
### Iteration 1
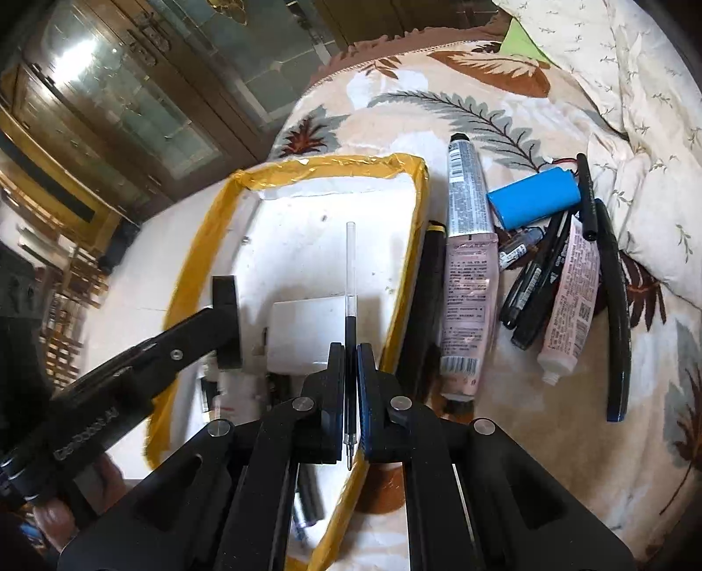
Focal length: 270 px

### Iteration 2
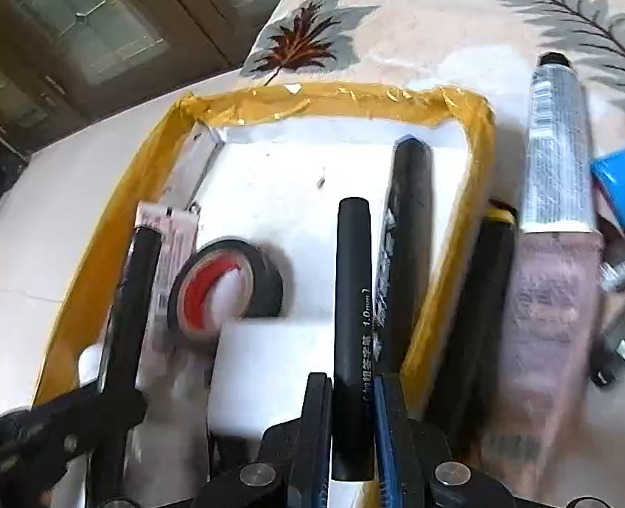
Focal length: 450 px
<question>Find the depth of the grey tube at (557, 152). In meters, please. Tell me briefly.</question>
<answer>Roughly 0.170 metres.</answer>
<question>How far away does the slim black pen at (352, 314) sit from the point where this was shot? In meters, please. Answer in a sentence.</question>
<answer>That's 0.128 metres.</answer>
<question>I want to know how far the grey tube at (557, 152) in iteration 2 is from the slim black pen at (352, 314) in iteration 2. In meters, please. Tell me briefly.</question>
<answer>Roughly 0.118 metres.</answer>
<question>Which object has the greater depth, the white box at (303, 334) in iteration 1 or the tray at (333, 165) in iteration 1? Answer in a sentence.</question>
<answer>The farther one is the tray.</answer>
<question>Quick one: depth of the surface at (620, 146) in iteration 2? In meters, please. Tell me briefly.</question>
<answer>About 0.169 metres from the camera.</answer>
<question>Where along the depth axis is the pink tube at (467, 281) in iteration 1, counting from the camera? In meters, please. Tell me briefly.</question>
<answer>Looks like 0.152 metres.</answer>
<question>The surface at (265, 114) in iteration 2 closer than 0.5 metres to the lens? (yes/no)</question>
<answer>Yes</answer>
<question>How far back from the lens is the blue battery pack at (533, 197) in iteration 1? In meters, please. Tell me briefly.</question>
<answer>0.144 metres.</answer>
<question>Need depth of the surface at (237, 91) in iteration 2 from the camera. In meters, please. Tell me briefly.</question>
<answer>About 0.236 metres.</answer>
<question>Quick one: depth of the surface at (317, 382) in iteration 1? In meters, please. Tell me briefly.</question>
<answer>Estimated at 0.093 metres.</answer>
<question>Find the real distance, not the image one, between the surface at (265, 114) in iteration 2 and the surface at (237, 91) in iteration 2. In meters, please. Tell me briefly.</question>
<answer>approx 0.021 metres</answer>
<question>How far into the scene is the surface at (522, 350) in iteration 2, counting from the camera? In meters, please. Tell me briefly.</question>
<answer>Roughly 0.143 metres.</answer>
